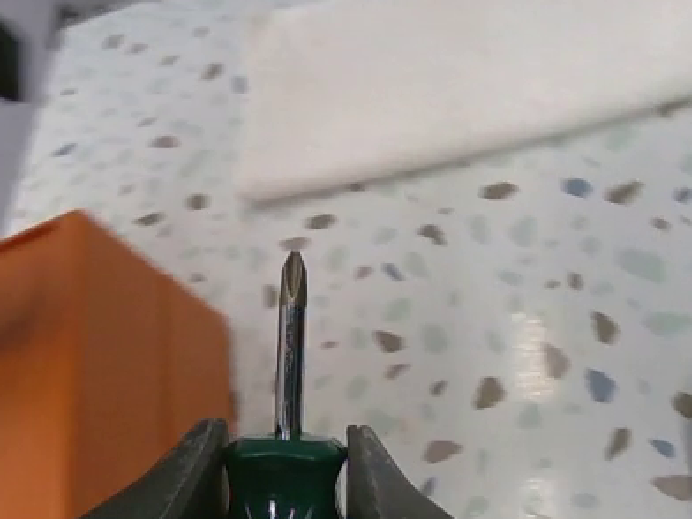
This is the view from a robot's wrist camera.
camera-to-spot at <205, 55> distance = 606 millimetres
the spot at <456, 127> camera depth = 444 millimetres
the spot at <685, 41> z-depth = 411 millimetres
